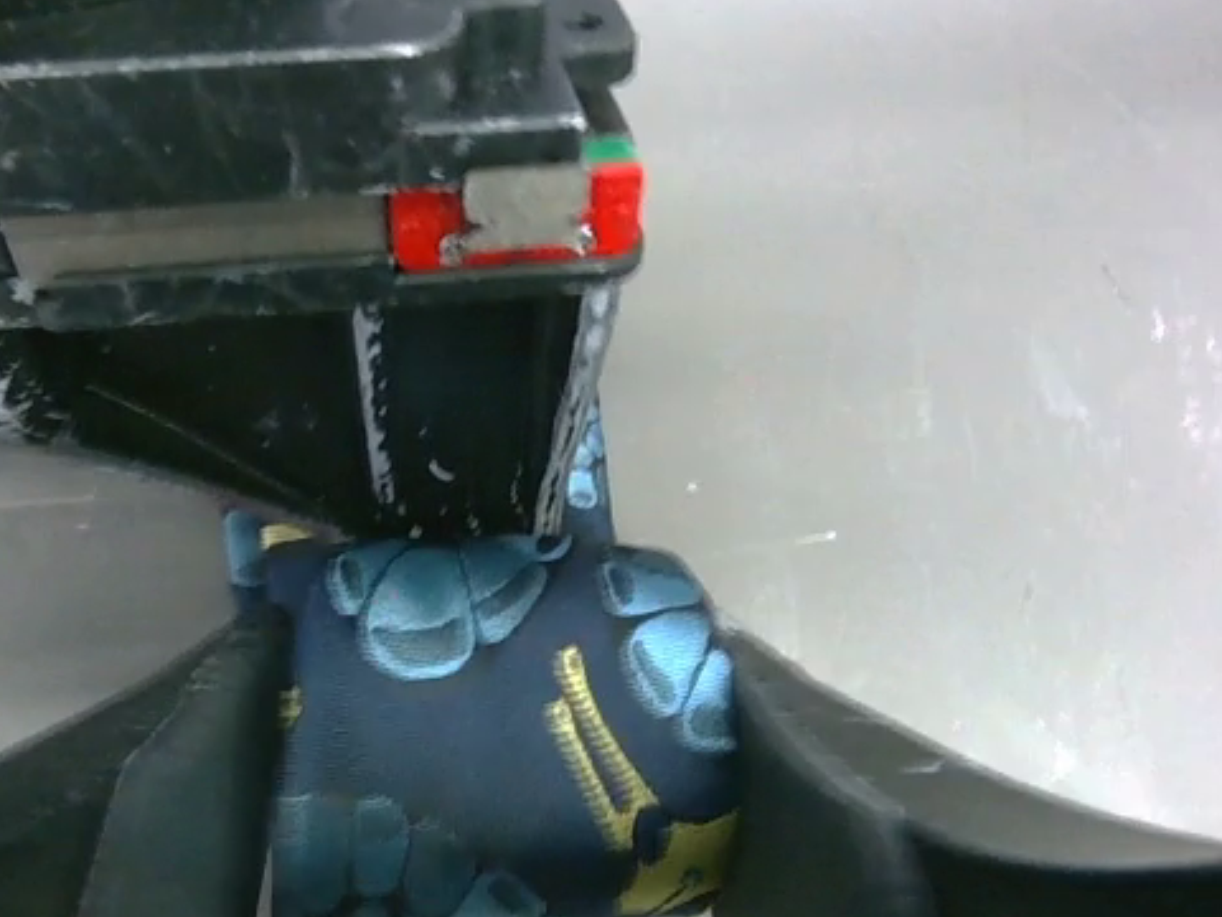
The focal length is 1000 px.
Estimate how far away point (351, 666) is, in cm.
11.4
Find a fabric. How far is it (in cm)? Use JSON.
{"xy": [506, 778], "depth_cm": 10.8}
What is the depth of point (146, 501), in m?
0.167
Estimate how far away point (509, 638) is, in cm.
11.5
